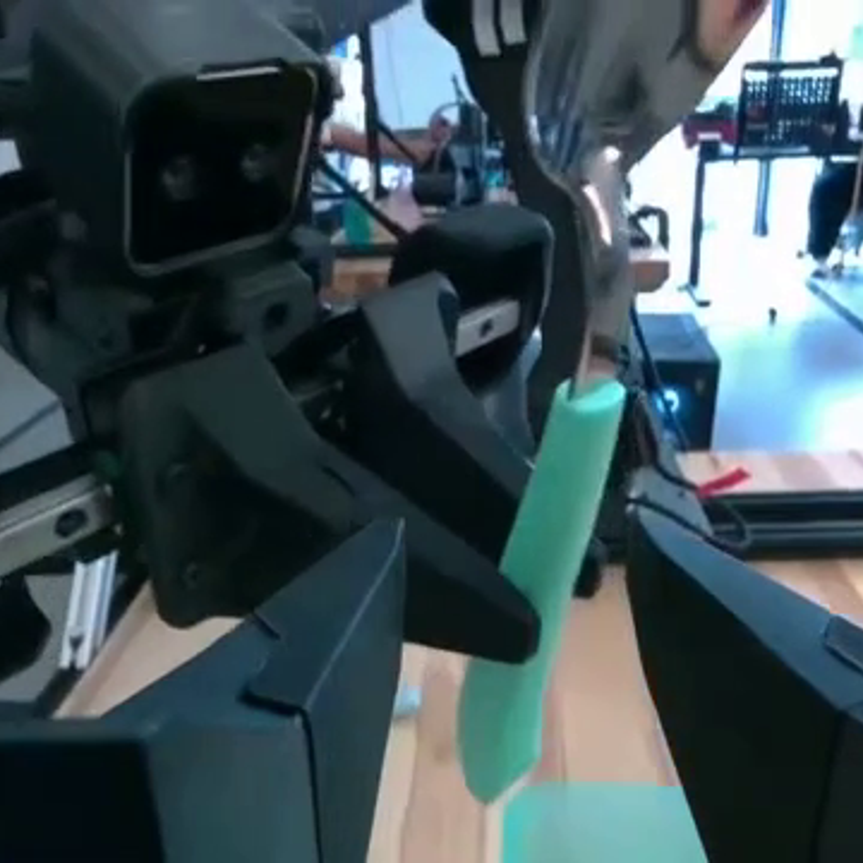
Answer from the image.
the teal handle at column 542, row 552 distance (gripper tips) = 0.8 in
